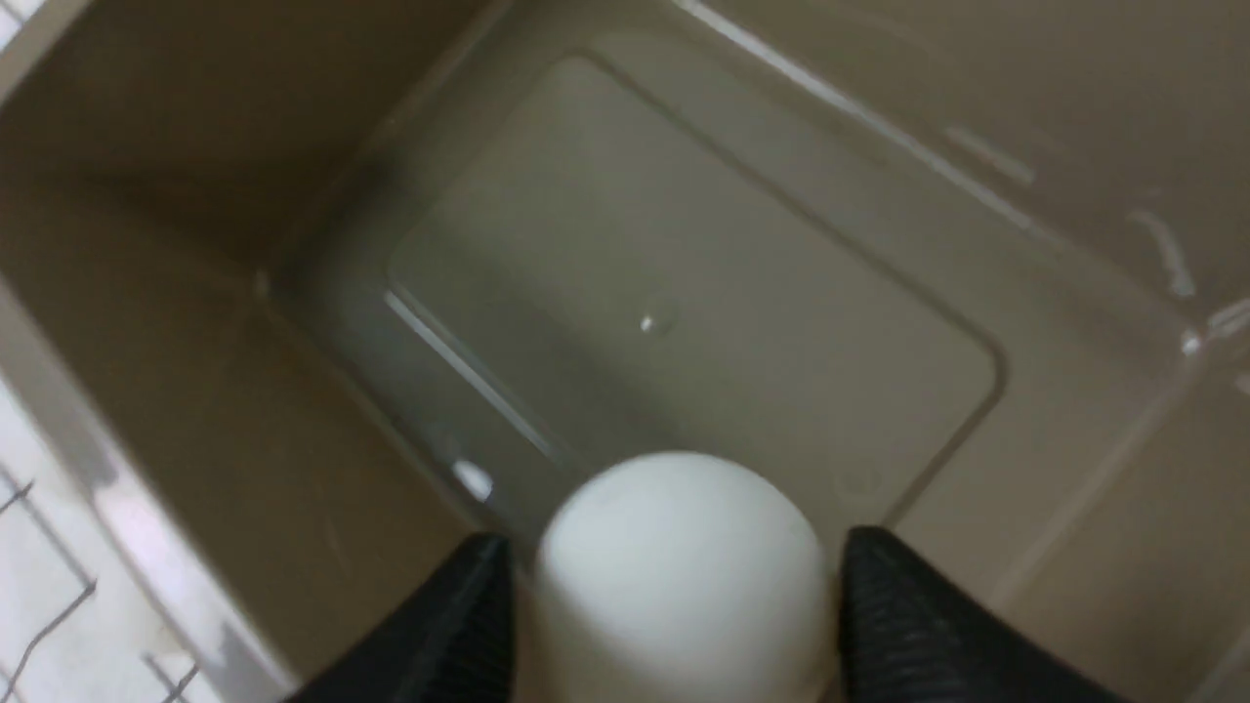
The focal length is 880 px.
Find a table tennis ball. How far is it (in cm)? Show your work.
Position in the image: (685, 577)
Edges: (534, 577), (830, 577)
Span in pixels = 830 − 534 = 296 px
Real span ≈ 3.7 cm
Depth = focal length × real span ÷ span in pixels = 880 × 3.7 ÷ 296 = 11.0 cm
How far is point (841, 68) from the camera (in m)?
0.27
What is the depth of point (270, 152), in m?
0.28
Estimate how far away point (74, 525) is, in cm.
30.9
